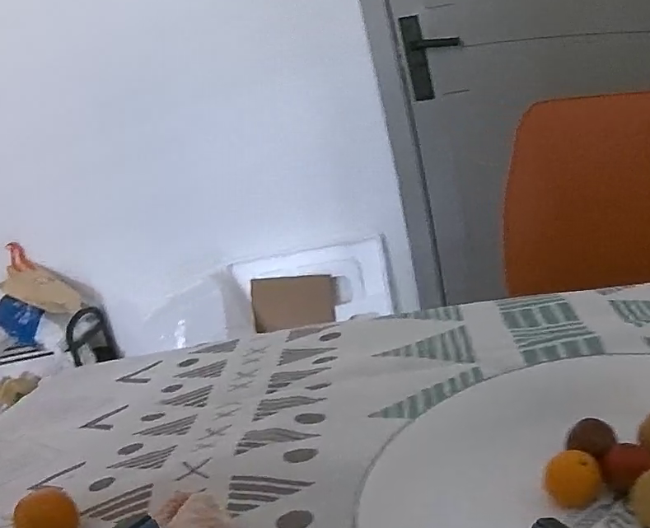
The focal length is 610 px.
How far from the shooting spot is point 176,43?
166.0 centimetres

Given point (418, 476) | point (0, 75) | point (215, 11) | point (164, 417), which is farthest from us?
point (0, 75)

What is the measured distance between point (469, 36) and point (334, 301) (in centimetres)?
82.4

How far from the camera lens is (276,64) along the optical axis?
5.365 ft

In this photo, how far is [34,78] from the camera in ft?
5.743

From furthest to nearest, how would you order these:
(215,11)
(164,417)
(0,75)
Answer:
(0,75), (215,11), (164,417)

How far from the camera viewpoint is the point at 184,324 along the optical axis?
5.486 ft

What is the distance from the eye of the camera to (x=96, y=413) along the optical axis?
0.460 metres

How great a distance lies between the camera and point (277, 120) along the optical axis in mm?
1676

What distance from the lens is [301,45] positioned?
1612 mm

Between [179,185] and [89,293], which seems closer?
[179,185]

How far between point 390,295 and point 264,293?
35.8 cm

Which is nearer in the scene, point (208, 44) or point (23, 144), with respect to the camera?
point (208, 44)

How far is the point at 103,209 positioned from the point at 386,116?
89.4 cm

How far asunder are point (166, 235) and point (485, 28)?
1.080 metres

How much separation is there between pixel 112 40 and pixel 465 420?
68.61 inches

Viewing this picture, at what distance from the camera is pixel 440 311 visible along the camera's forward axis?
50.5 centimetres

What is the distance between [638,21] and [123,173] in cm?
152.4

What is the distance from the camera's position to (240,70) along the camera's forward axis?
1654 millimetres

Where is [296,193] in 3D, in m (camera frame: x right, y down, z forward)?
(-0.078, -0.199, 1.720)

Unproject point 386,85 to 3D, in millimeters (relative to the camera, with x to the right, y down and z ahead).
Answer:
(160, -481, 1596)

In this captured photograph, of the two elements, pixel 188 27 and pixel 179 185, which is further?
pixel 179 185

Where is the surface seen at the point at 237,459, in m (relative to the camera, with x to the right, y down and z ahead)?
(-0.049, 0.107, 0.327)
